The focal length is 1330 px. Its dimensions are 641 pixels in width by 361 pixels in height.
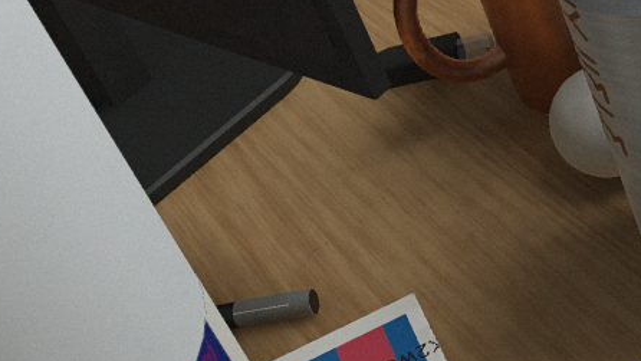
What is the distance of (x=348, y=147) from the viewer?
1.947ft

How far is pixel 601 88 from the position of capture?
1.255ft

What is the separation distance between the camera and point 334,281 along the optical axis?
525mm

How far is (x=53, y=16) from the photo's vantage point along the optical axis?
2.176 feet

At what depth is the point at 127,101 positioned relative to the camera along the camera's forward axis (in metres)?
0.688

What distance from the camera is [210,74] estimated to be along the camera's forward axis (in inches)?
26.58

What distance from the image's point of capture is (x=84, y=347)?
0.802 ft

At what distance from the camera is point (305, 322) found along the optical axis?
0.513 metres

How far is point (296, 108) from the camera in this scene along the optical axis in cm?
63.6
